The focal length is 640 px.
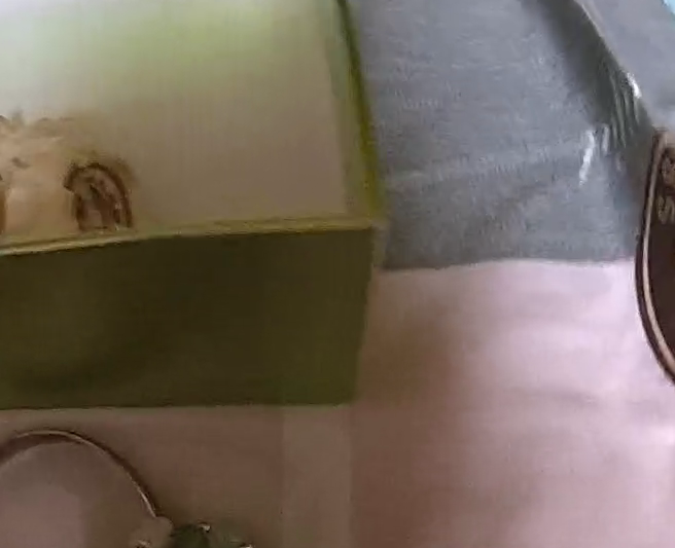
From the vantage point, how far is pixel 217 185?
0.17 metres

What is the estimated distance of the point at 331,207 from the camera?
17.2 cm

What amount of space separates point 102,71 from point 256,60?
52 mm

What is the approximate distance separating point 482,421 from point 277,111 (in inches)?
4.19

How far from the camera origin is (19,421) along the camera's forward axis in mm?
139

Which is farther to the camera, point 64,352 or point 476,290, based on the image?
point 476,290

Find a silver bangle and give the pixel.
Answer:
[42,448]

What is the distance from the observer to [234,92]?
0.638 ft

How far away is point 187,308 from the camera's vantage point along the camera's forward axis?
10.1 centimetres

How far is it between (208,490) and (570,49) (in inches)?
7.12

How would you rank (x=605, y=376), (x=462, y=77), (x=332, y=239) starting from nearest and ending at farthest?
(x=332, y=239)
(x=605, y=376)
(x=462, y=77)

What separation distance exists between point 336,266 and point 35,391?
0.08 m

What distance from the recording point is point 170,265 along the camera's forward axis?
3.49 inches

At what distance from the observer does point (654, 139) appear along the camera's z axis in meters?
0.16

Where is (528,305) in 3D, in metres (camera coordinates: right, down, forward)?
(0.050, 0.006, 0.161)

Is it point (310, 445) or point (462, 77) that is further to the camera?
point (462, 77)

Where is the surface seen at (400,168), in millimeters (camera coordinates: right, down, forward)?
(19, -30, 181)

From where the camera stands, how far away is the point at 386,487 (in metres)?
0.14
